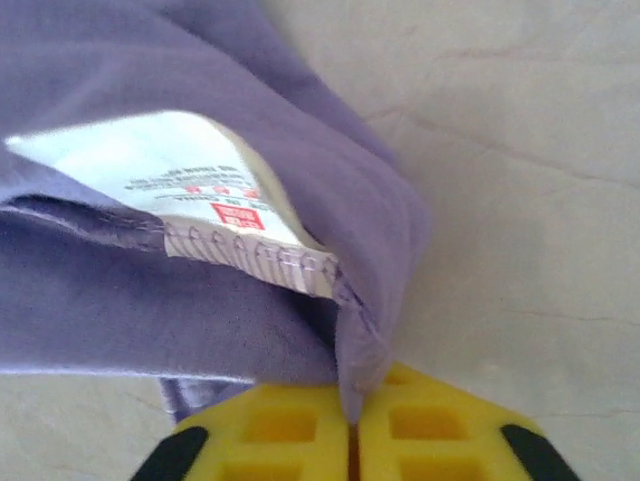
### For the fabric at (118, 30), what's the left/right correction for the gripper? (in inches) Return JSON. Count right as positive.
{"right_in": -2.1}

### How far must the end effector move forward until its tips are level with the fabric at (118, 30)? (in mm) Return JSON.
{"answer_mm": 41}

